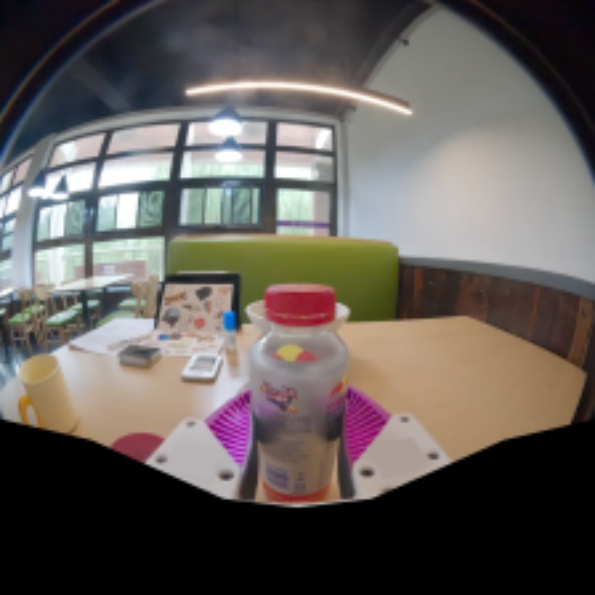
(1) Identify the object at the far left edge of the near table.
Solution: It is a mug.
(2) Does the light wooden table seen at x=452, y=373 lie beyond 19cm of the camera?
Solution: Yes
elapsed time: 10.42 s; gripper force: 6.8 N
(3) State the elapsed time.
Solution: The elapsed time is 10.42 s.
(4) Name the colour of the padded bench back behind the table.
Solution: The padded bench back is green.
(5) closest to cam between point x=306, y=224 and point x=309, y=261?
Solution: Point x=309, y=261
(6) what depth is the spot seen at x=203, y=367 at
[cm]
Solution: Approximately 36.8cm
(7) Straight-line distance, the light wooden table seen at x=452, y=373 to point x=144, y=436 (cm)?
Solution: Approximately 48.6cm
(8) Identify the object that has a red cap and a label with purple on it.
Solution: It is a plastic bottle.
